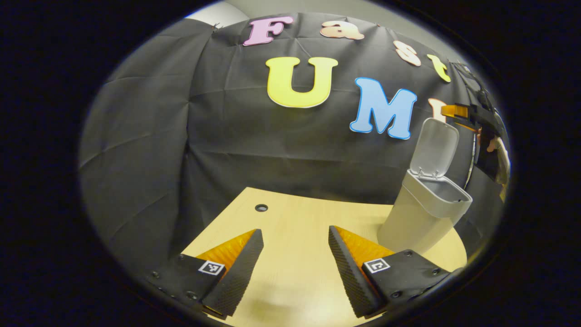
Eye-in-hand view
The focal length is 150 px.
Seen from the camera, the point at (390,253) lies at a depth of 0.070 m.
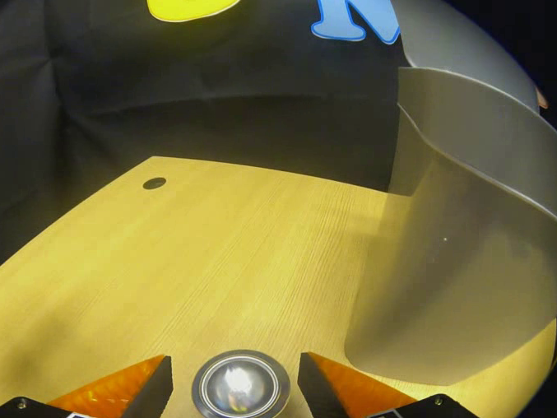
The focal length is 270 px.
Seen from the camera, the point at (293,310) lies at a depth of 0.273 m.
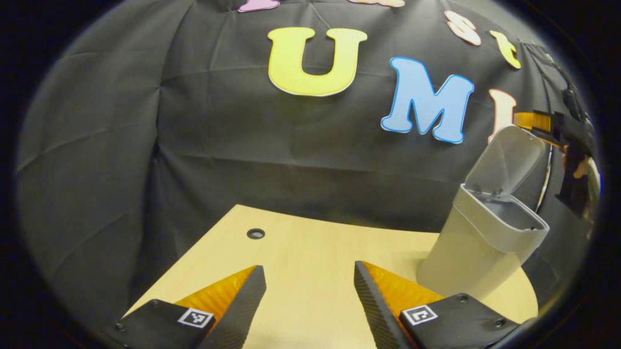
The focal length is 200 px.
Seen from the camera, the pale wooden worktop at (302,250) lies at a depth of 0.517 m.
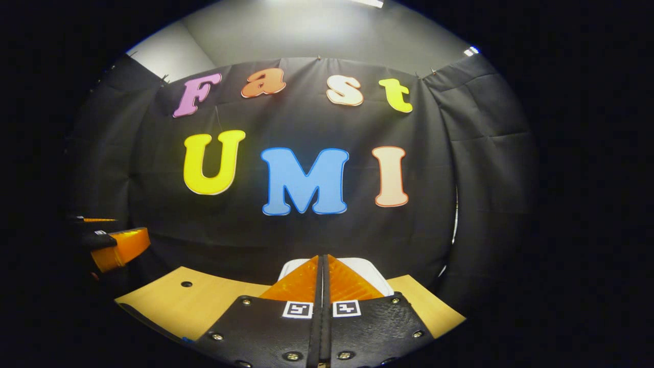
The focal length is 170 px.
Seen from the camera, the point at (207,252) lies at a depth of 0.555 m.
